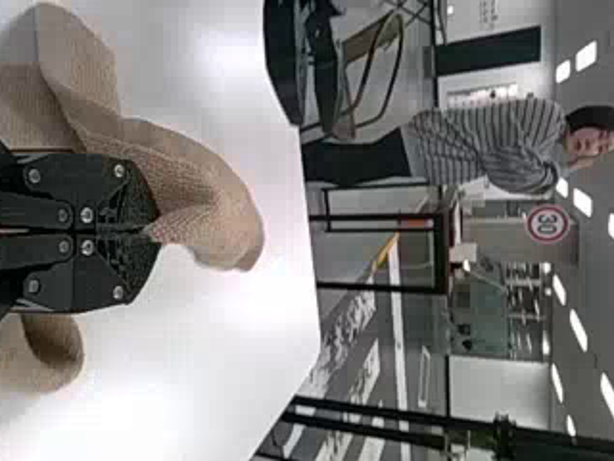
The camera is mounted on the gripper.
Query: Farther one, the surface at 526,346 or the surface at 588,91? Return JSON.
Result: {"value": "surface at 526,346"}
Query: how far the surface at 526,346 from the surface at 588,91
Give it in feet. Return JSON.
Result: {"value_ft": 18.6}
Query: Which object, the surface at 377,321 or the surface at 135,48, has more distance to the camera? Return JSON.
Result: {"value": "surface at 377,321"}
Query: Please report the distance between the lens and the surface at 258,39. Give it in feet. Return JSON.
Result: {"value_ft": 1.8}
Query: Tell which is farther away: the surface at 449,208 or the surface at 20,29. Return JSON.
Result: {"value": "surface at 449,208"}
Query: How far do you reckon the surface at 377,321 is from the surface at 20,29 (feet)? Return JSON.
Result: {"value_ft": 15.0}
